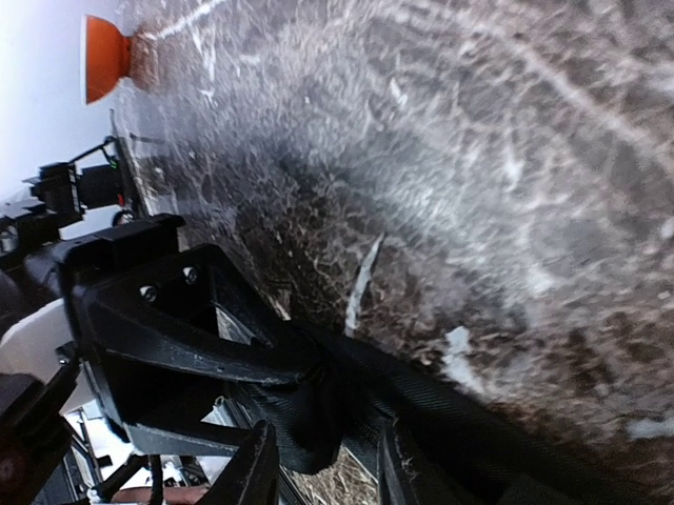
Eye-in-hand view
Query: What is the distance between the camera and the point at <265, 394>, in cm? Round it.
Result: 11
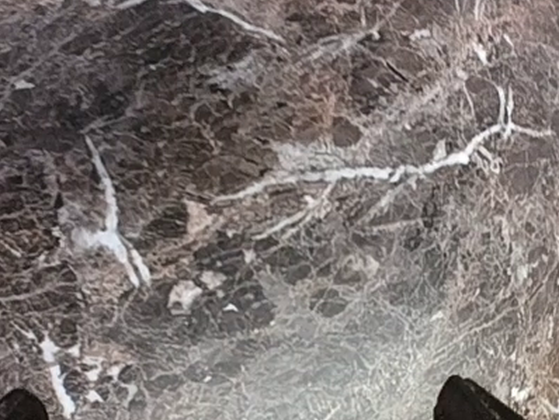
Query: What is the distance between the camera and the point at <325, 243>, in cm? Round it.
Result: 23
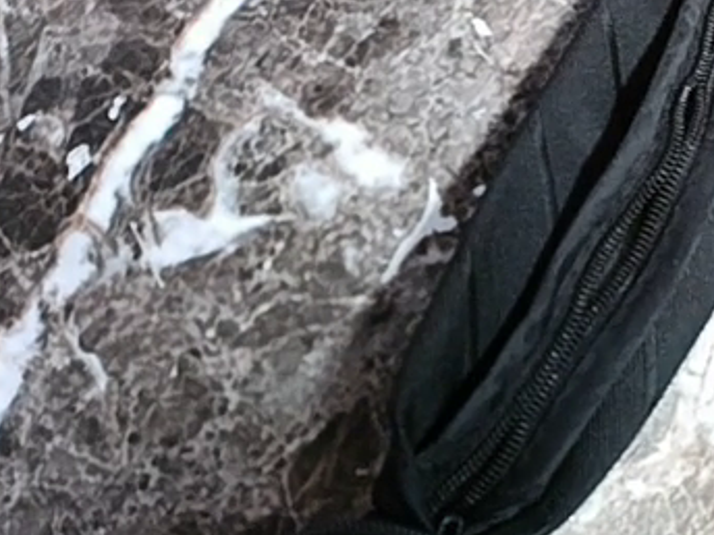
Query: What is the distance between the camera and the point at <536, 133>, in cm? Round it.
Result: 12
